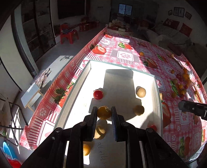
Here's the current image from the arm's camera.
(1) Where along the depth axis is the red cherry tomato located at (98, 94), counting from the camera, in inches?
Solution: 6.9 in
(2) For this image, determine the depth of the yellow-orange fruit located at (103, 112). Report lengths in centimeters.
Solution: 11.1 cm
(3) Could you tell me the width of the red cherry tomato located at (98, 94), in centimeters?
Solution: 2.3 cm
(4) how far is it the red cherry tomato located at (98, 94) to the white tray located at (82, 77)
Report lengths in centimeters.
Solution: 6.7 cm
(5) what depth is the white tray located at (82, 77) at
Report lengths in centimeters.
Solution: 20.4 cm
